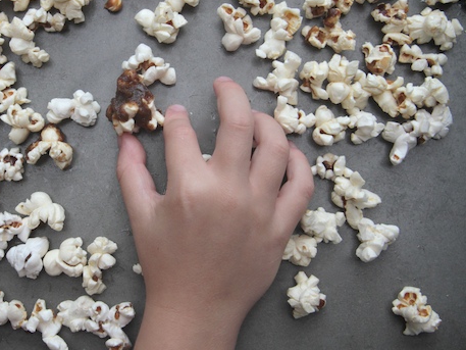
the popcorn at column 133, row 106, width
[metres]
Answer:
That'd be about 0.030 m.
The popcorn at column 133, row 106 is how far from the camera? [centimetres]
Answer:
It's roughly 41.3 cm from the lens.
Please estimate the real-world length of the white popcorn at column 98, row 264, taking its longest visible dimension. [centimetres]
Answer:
Probably 2.9 cm.
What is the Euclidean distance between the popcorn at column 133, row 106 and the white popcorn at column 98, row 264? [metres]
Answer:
They're about 0.081 m apart.
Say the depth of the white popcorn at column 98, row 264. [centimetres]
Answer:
It's about 41.9 cm away.
